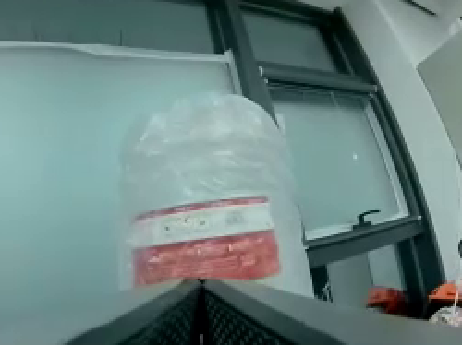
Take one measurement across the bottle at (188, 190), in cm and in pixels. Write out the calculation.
Actual span ≈ 23.2 cm
Opposite edges: (123, 188), (293, 194)
Span in pixels = √((293 - 123)² + (194 - 188)²) = 170 px
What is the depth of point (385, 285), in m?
1.355
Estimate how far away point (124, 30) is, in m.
1.381
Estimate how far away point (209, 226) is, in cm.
31.1
